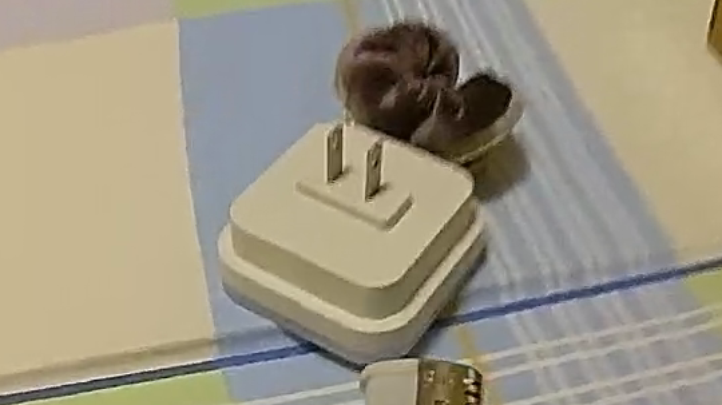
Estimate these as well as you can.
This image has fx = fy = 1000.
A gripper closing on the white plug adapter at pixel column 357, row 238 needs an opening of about 6.4 centimetres.
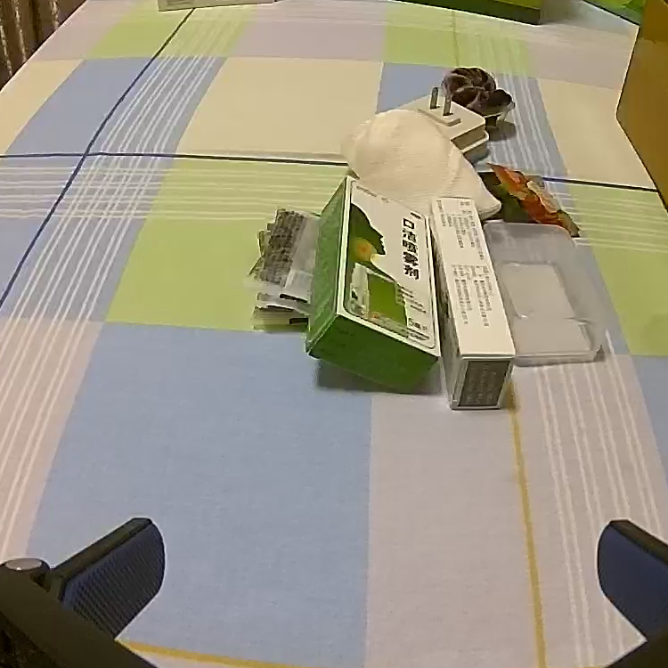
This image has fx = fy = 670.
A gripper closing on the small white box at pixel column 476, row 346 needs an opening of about 3.0 centimetres.
